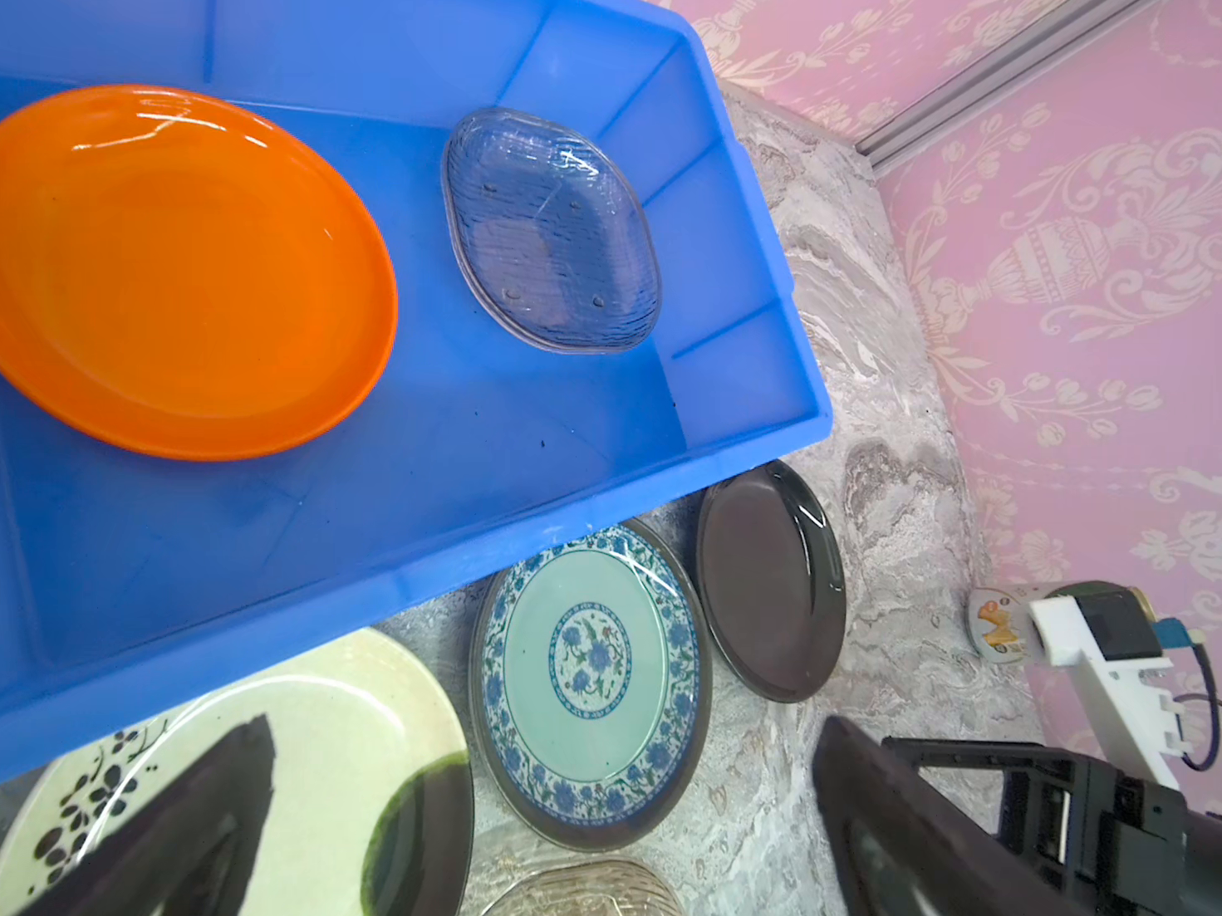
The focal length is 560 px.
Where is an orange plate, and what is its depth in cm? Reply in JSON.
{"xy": [169, 270], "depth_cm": 22.1}
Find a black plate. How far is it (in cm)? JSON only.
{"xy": [773, 592], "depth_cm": 38.6}
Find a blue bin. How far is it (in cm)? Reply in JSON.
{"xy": [42, 581], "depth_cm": 18.8}
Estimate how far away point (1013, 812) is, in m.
0.283
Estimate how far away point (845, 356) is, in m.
0.528
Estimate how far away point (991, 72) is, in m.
0.604
